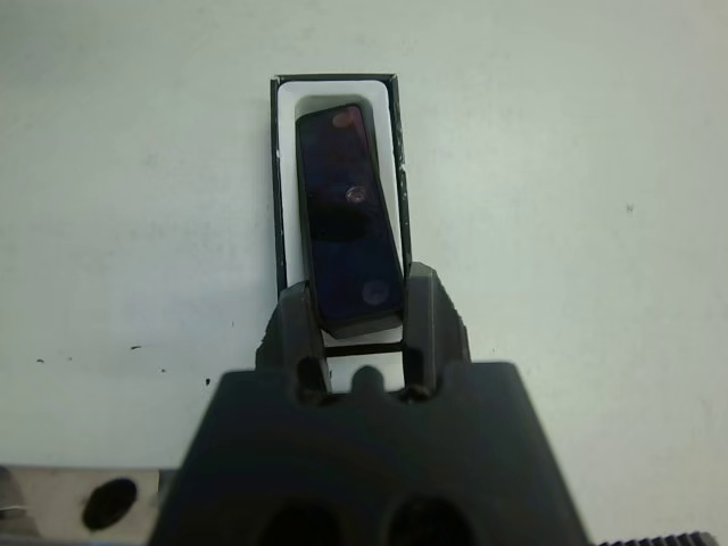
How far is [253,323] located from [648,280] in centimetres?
17.6

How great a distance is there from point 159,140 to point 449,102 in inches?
4.94

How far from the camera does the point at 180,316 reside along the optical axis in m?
0.132

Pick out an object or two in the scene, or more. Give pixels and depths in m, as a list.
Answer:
- box (338,92): 0.128 m

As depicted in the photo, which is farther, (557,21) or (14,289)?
(557,21)

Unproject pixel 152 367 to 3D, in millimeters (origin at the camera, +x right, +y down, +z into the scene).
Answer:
(-86, 29, 129)

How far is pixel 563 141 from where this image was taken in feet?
0.512

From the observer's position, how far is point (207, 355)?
131 mm

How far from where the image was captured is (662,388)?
0.488 ft

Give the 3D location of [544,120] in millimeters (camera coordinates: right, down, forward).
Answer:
(78, -80, 156)

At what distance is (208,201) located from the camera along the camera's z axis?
0.452 feet

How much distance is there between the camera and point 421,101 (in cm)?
15.1

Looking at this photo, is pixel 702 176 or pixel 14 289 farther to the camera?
pixel 702 176

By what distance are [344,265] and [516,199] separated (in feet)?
0.297

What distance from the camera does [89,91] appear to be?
0.450 ft

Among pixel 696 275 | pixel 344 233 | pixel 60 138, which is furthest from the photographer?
pixel 696 275

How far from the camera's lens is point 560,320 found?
0.147 m

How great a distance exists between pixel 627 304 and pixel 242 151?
18.1cm
